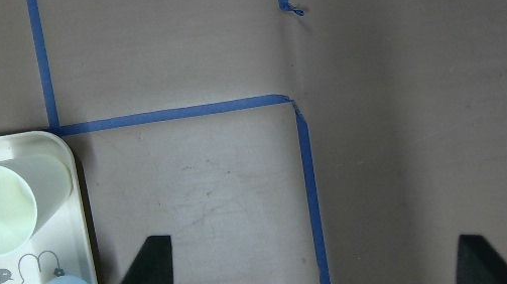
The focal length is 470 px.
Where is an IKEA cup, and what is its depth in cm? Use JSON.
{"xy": [8, 197], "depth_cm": 46.6}
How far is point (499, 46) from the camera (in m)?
0.45
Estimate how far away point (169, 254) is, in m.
0.14
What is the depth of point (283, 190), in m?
0.46
